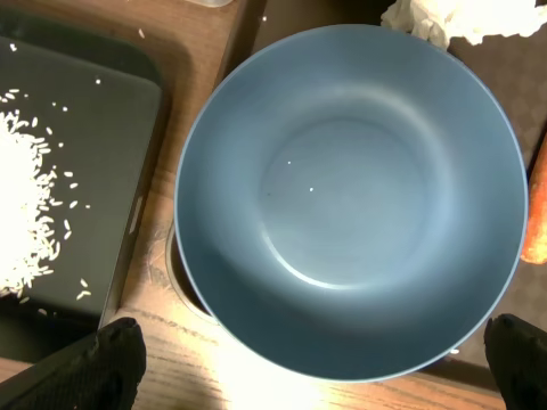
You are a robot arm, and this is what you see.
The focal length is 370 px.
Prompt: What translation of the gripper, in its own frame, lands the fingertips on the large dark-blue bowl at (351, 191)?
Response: Right: 27 mm, down: 31 mm and forward: 160 mm

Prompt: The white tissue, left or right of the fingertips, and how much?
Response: Right: 80 mm

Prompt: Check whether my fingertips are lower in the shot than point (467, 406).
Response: No

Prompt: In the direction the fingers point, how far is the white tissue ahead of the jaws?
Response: ~192 mm

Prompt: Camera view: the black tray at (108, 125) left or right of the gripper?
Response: Left

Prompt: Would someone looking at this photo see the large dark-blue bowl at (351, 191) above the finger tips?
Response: Yes

